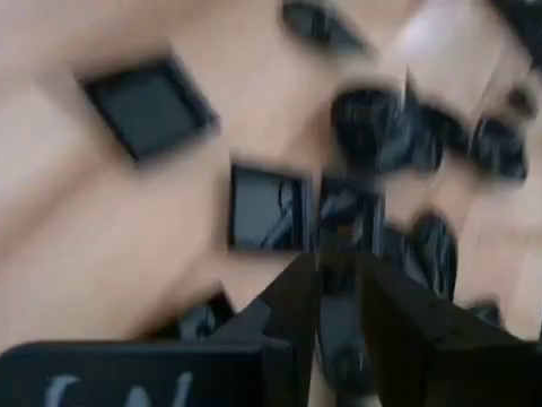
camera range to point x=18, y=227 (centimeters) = 20
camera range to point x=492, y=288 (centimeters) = 35
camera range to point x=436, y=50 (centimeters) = 41
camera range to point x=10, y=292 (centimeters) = 19
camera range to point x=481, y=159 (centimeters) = 37
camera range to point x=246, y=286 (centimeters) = 24
